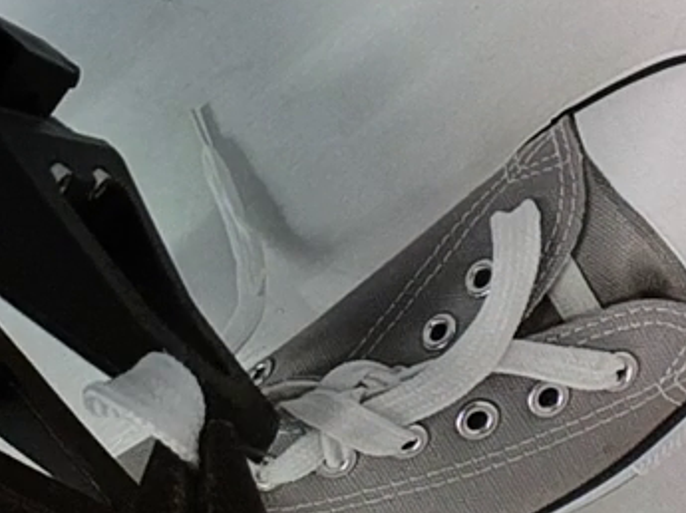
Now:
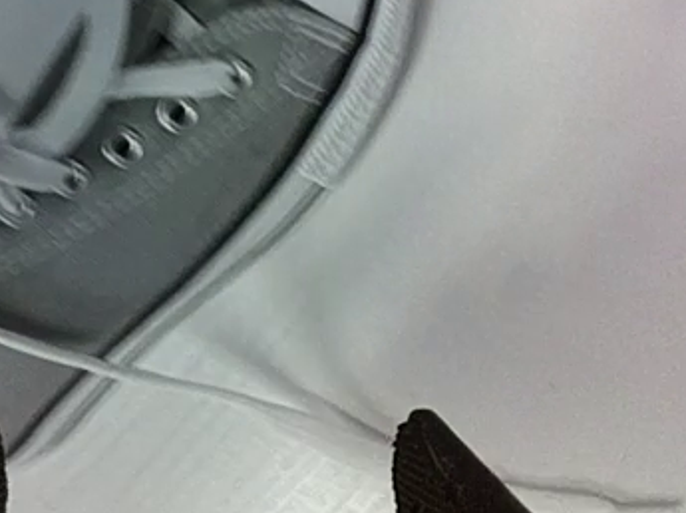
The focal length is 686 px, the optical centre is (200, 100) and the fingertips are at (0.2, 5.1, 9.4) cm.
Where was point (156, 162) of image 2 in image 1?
[504, 440]
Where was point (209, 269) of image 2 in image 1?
out of view
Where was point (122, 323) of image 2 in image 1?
out of view
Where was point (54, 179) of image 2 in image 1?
[394, 446]
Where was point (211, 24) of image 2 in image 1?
[615, 308]
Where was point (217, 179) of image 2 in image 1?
[556, 466]
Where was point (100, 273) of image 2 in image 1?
out of view
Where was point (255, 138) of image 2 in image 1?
[610, 432]
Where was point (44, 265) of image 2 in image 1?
out of view
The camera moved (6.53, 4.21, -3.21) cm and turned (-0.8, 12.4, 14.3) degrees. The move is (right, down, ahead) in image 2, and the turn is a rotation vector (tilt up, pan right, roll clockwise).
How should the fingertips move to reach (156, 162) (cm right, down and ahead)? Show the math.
Same point in image 1: (504, 440)
Lens distortion: too large to triangulate
Depth ≈ 17.4 cm
Right of the camera = (x − centre x) × depth ÷ focal length = (156 − 200) × 17.4 ÷ 686 = -1.1 cm
Down from the camera = (y − centre y) × depth ÷ focal length = (162 − 100) × 17.4 ÷ 686 = 1.6 cm
Offset = (right, down, depth) − fingertips = (-1.1, 1.6, 17.4) − (0.2, 5.1, 9.4) = (-1.3, -3.5, 8.0) cm
Is that point where the fingertips would close? no
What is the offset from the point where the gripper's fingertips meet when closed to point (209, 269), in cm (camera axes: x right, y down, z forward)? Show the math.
Same point in image 1: out of view, so can't triangulate
Depth ≈ 18.5 cm
Right of the camera = (x − centre x) × depth ÷ focal length = (209 − 200) × 18.5 ÷ 686 = 0.2 cm
Down from the camera = (y − centre y) × depth ÷ focal length = (269 − 100) × 18.5 ÷ 686 = 4.6 cm
Offset = (right, down, depth) − fingertips = (0.2, 4.6, 18.5) − (0.2, 5.1, 9.4) = (0.0, -0.5, 9.1) cm
Is that point where the fingertips would close? no
